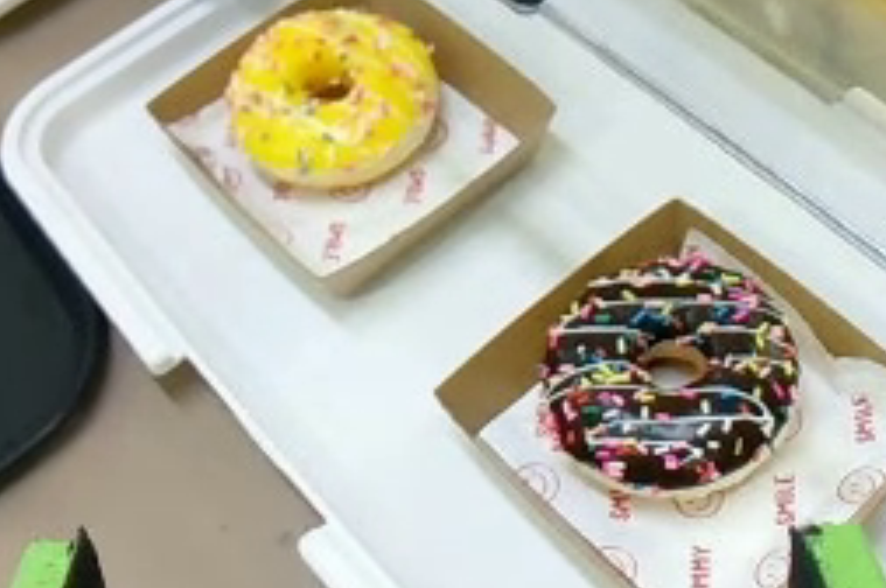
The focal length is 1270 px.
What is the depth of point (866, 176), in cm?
33.3
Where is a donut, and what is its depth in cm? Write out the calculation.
Position in the image: (684, 316)
Endpoints: (544, 376), (800, 376)
Apparent span = 800 − 544 = 256 px
True span ≈ 9.2 cm
Distance from the camera = focal length × true span / apparent span = 1270 × 9.2 / 256 = 45.6 cm
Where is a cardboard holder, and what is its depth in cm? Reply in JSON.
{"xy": [467, 61], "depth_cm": 57.9}
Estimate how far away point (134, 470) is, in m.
0.483
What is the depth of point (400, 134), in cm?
54.6
